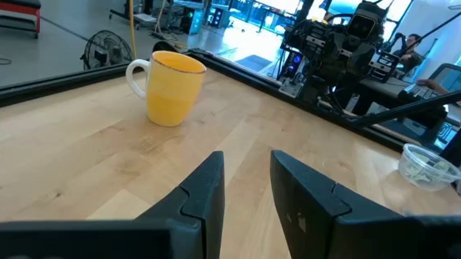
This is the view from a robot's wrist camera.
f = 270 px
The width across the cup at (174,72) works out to 12 cm.
